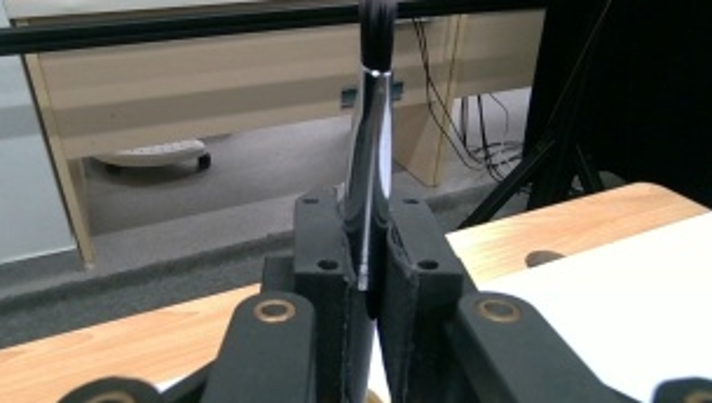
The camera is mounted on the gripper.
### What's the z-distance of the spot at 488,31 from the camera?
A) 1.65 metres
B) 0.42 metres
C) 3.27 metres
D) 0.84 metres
A) 1.65 metres

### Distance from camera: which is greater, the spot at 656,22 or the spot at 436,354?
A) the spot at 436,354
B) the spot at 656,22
B) the spot at 656,22

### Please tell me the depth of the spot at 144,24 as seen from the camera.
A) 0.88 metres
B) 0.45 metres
A) 0.88 metres

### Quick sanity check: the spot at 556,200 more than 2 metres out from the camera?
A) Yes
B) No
B) No

